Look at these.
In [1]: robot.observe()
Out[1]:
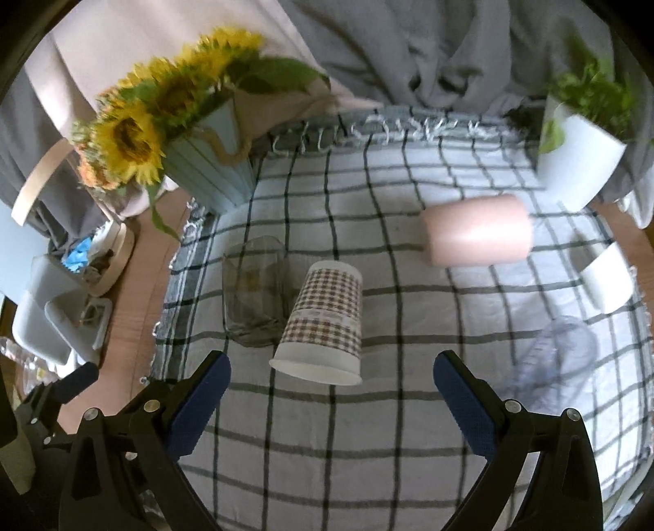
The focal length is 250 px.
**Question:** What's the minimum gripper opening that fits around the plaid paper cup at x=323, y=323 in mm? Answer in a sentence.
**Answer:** To grasp the plaid paper cup at x=323, y=323, the gripper must open about 56 mm.

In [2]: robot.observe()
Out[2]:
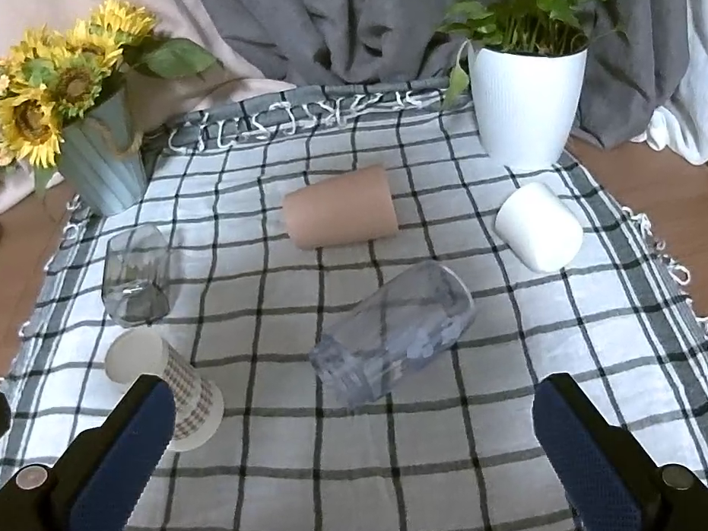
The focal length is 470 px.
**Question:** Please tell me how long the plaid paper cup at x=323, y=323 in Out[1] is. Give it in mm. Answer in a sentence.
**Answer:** The overall length of the plaid paper cup at x=323, y=323 in Out[1] works out to 101 mm.

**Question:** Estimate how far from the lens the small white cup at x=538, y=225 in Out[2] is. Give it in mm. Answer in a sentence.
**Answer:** The distance between the lens and the small white cup at x=538, y=225 in Out[2] is 389 mm.

